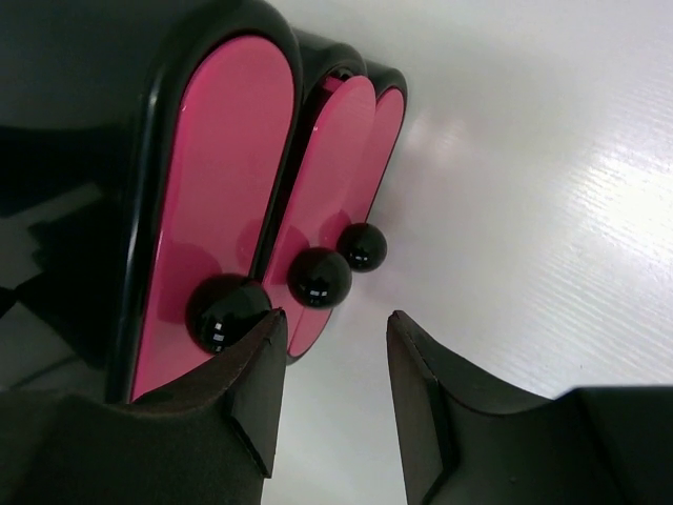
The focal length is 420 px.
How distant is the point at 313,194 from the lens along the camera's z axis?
176 mm

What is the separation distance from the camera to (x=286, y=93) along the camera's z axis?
13.3 centimetres

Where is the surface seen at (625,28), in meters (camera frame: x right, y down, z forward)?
(0.136, -0.110, 0.197)

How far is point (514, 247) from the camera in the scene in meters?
0.242

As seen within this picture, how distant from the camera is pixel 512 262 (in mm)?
244

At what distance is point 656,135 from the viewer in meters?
0.201

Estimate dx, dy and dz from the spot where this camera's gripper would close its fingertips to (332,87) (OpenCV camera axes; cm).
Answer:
(-0.2, -8.6, 0.7)

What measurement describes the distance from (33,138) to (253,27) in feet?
0.250

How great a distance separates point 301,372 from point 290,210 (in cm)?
20.1

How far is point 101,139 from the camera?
111 millimetres

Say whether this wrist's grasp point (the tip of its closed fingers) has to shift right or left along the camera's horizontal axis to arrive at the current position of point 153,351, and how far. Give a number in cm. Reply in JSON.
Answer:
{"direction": "left", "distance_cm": 6.1}

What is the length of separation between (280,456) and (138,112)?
0.338 metres

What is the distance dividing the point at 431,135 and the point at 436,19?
0.064 metres

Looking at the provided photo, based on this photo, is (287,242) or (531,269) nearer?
(287,242)

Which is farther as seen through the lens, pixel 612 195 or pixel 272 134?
pixel 612 195

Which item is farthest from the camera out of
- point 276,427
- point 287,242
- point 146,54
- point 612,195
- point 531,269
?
point 531,269

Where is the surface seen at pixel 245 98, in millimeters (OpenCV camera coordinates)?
(-28, -46, 118)

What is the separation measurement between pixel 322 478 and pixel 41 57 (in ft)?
1.126

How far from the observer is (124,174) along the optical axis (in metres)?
0.110

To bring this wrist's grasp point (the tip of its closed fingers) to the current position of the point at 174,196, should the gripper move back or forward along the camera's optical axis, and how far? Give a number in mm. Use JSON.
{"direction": "back", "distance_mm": 36}

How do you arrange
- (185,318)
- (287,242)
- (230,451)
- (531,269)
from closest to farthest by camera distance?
(230,451), (185,318), (287,242), (531,269)

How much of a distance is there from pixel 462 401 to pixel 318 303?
12.5 cm

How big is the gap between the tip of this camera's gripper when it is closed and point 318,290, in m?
0.040

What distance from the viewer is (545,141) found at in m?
0.223

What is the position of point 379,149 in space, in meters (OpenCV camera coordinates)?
(0.020, -0.061, 0.236)

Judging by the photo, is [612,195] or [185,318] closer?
[185,318]

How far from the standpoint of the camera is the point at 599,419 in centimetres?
3.4
